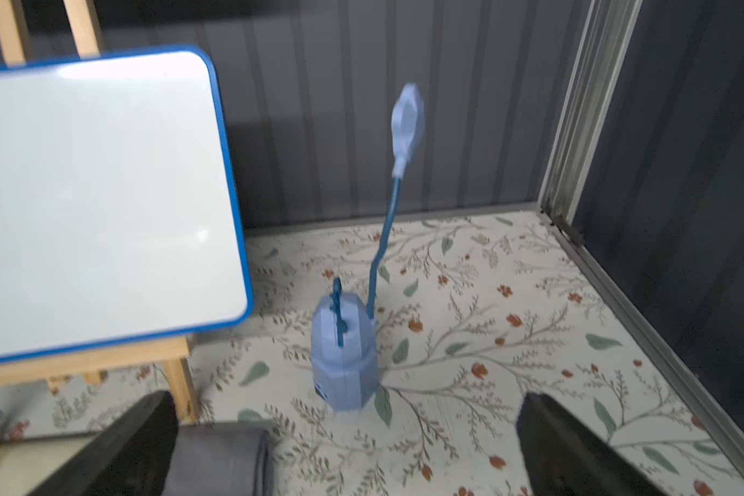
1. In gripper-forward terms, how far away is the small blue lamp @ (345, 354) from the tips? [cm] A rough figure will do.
15
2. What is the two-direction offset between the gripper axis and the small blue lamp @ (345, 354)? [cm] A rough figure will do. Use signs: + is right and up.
-1, -14
